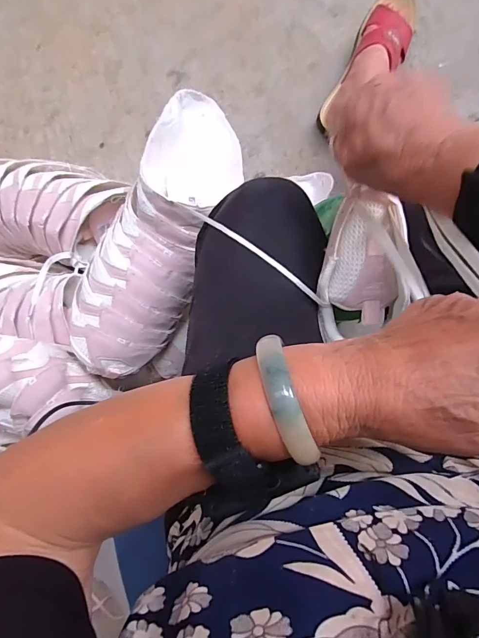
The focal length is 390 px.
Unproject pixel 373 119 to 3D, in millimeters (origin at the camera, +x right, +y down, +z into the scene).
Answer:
(88, -130, 270)

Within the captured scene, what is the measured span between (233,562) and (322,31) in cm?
83.8

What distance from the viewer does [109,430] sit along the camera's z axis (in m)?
0.185

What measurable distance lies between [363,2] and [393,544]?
33.51 inches

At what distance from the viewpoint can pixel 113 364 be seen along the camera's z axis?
51.3 cm

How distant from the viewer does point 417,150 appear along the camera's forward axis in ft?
0.839

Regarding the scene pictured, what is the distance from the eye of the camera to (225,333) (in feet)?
1.173

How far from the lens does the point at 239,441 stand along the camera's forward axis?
0.575 feet

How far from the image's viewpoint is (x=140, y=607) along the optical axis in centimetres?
17.9

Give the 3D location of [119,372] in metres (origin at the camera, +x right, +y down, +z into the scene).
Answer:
(-0.165, 0.075, 0.524)

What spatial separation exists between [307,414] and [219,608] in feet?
0.315

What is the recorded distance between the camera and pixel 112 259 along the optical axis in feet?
1.633

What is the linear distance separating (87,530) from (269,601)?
91 mm

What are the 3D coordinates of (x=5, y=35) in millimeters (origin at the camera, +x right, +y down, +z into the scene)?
(-451, -543, 761)

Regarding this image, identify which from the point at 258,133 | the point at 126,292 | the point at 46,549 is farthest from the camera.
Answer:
the point at 258,133

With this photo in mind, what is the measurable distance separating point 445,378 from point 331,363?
0.153 ft

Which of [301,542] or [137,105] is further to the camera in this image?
[137,105]

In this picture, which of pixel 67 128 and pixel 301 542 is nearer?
pixel 301 542

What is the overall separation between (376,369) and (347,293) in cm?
20.3

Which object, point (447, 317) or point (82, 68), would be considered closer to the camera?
point (447, 317)

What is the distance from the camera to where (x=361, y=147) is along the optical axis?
277 mm

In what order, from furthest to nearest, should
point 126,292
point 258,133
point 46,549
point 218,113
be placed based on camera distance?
1. point 258,133
2. point 218,113
3. point 126,292
4. point 46,549

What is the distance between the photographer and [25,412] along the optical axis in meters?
0.485
